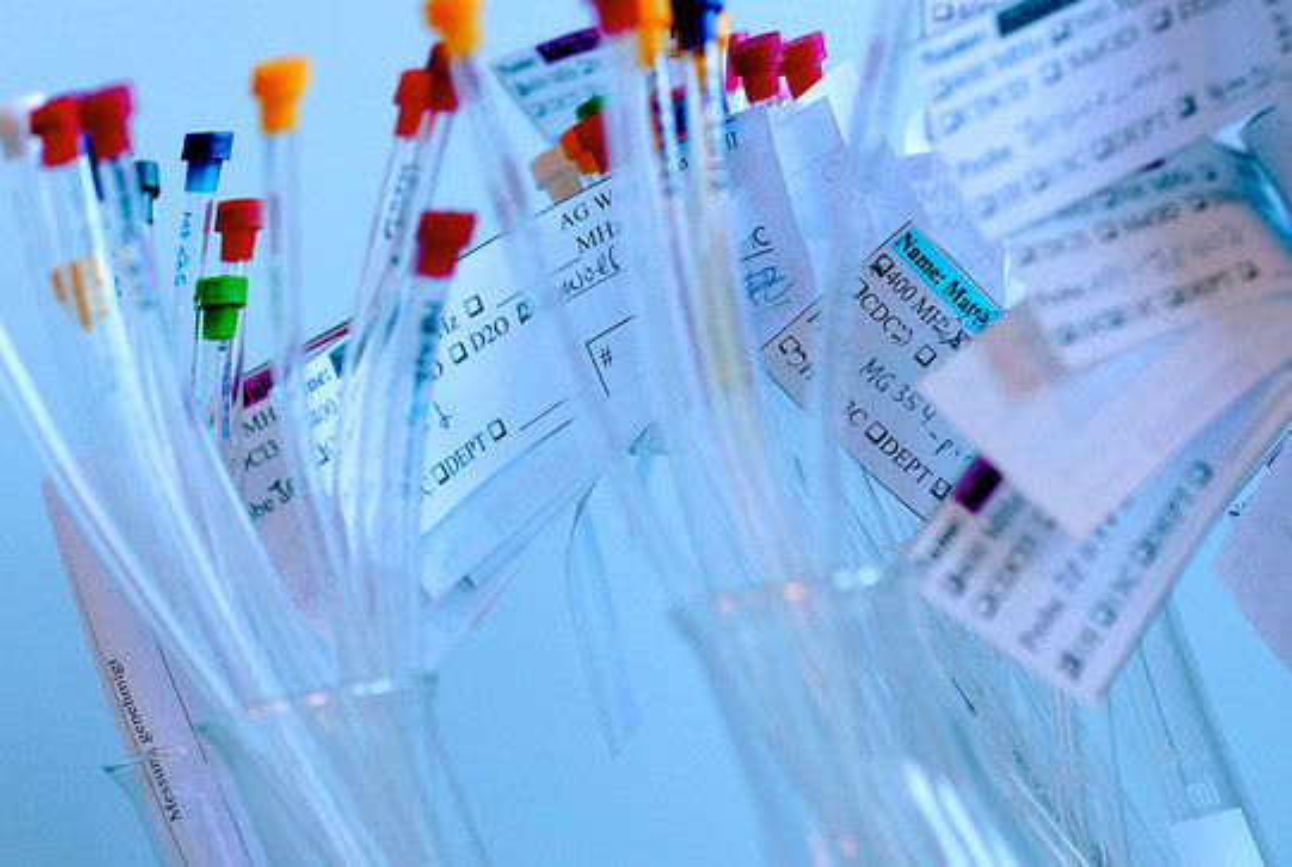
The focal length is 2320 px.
<question>Width across the paper slip tag located at x=894, y=364, please. Answer in cm. Roughly is fine.</question>
<answer>5</answer>
<question>What does the yellow tube cap located at x=280, y=91 measure lengthwise (cm)? Roughly is fine.</question>
<answer>1</answer>
<question>How far off is the paper slip tag located at x=894, y=364 from the red tube cap located at x=108, y=120 (cm)? Roughly is fine.</question>
<answer>14</answer>
<question>longest dimension the red tube cap located at x=108, y=120
Answer in cm. Roughly is fine.</question>
<answer>1</answer>
